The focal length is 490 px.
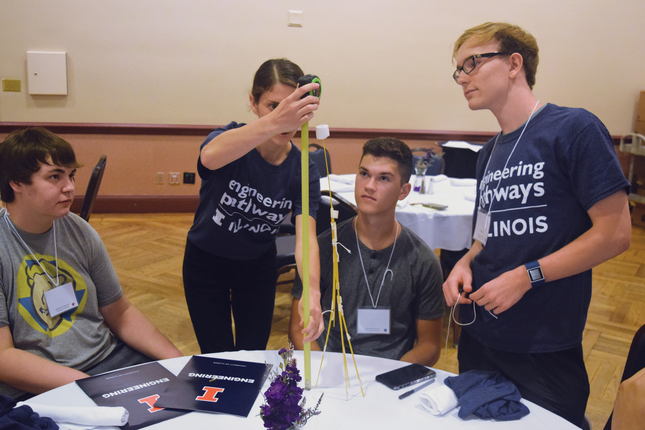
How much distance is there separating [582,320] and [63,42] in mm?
5188

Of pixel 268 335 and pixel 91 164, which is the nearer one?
pixel 268 335

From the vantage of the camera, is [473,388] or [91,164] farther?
[91,164]

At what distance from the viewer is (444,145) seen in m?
4.45

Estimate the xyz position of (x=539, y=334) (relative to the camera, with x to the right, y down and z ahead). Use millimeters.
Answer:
(565, 310, 1280)

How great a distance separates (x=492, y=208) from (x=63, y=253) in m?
1.24

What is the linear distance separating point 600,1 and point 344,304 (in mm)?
5786

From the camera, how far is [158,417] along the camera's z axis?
40.2 inches

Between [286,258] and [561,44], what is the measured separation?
4789mm

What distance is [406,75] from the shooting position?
18.1ft

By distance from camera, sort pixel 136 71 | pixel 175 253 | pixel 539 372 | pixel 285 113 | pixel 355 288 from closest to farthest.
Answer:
pixel 285 113 → pixel 539 372 → pixel 355 288 → pixel 175 253 → pixel 136 71

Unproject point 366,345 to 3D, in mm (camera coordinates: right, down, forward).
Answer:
(147, 435, 1638)

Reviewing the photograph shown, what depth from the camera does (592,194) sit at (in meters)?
1.15

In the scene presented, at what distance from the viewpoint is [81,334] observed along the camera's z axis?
1438 mm

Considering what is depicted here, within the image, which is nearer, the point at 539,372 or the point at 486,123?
the point at 539,372

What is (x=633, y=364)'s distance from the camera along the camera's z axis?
119 cm

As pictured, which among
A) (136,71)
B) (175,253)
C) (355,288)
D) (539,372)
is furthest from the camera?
(136,71)

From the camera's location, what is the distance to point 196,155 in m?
5.36

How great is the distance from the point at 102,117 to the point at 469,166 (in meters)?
3.68

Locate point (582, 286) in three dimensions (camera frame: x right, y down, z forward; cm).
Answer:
(67, 18, 128)

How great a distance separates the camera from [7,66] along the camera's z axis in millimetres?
4773

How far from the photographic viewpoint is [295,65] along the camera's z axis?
1499 mm

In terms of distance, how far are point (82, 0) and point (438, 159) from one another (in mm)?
3749
